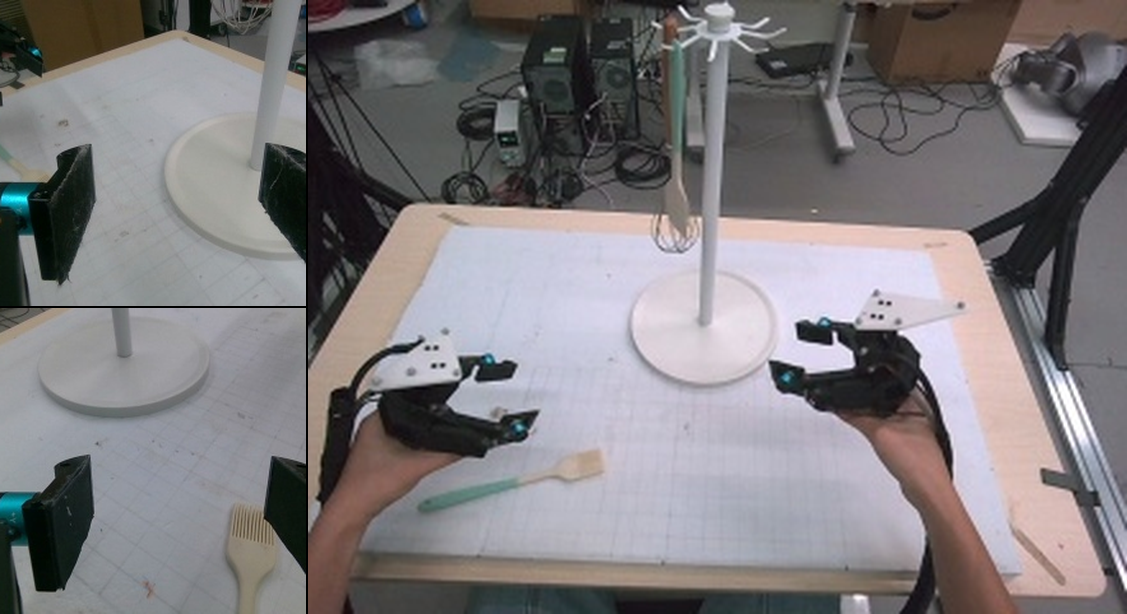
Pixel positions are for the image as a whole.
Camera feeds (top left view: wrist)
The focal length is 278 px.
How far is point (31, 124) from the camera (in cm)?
45.2
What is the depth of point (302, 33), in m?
2.21
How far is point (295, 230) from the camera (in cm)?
8.6
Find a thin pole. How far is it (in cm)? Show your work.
Pixel: (274, 82)
Endpoints: (262, 82), (283, 86)
Size in pixels = sqrt((283 - 262)^2 + (86 - 82)^2) = 21 px
Real size ≈ 1.8 cm
Distance = focal length * real size / size in pixels = 278 * 1.8 / 21 = 23.8 cm
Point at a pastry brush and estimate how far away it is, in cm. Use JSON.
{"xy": [10, 158], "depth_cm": 38.8}
